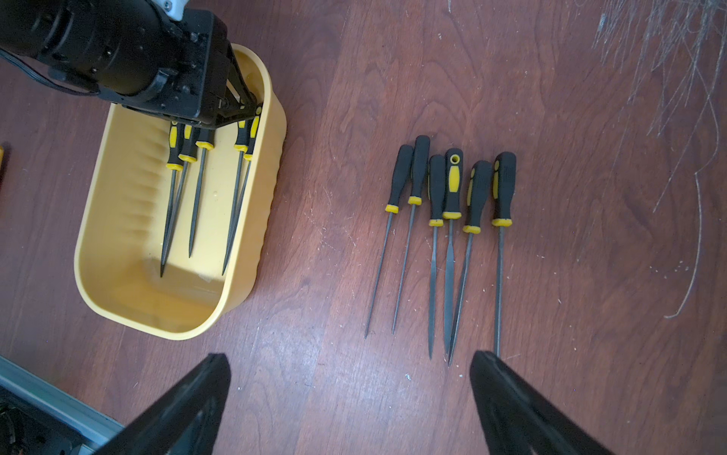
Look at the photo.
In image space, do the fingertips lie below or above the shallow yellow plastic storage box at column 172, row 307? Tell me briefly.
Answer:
In the frame, the fingertips are below the shallow yellow plastic storage box at column 172, row 307.
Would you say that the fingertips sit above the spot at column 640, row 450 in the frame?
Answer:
Yes.
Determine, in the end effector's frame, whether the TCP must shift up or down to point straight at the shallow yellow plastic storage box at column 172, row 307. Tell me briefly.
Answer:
Go down.
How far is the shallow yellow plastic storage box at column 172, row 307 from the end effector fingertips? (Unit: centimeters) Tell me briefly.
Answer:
Estimated at 24 centimetres.
